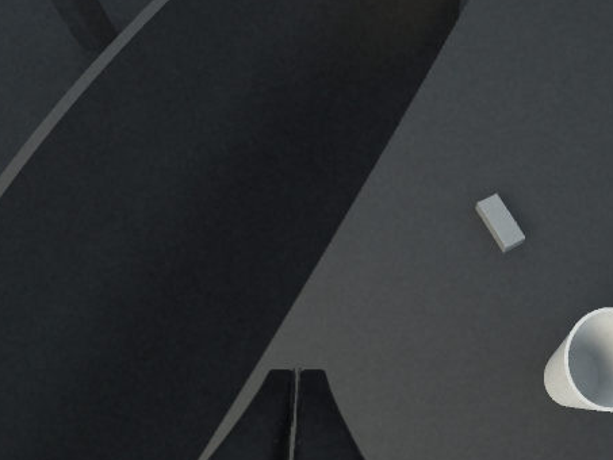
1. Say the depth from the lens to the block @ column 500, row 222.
17.7 in.
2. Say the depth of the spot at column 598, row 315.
13.0 in.
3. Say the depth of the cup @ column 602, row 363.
14.8 in.
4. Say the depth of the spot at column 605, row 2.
22.6 in.
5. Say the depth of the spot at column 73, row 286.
20.8 in.
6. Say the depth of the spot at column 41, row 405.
21.5 in.
